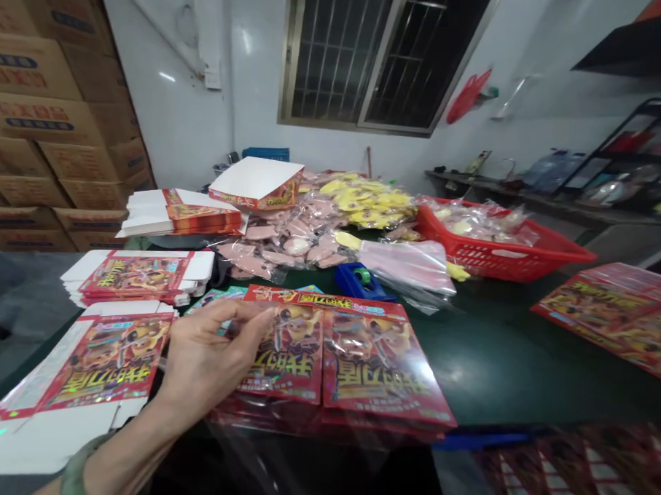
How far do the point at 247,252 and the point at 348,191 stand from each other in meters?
0.545

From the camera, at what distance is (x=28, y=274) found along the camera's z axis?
1.255 meters

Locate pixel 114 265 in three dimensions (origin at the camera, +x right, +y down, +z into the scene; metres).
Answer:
(-0.398, 0.043, 0.363)

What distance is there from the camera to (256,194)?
0.557m

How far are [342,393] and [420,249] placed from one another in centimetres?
58.5

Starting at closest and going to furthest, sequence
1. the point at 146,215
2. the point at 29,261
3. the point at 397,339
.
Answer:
the point at 397,339
the point at 146,215
the point at 29,261

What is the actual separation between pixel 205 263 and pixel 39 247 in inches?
92.66

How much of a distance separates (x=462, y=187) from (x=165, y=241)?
2601 millimetres

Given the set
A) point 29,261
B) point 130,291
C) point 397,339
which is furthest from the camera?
point 29,261

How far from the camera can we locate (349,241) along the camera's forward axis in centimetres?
74.1

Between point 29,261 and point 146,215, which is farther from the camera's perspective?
point 29,261

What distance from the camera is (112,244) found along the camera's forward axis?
4.723 feet

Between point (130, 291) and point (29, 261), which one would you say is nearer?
point (130, 291)

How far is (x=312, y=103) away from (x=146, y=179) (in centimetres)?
163.3

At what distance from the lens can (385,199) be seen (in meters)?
0.938

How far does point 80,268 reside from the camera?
0.341 meters

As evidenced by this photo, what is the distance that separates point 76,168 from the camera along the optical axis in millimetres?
1059

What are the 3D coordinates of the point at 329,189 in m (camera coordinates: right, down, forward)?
(-0.011, -0.324, 0.990)

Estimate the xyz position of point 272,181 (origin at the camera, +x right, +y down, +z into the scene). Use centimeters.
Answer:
(-15.1, -22.6, 57.8)

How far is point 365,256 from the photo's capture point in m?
0.667

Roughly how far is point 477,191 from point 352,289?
202.4 centimetres

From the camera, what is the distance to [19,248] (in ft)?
4.962
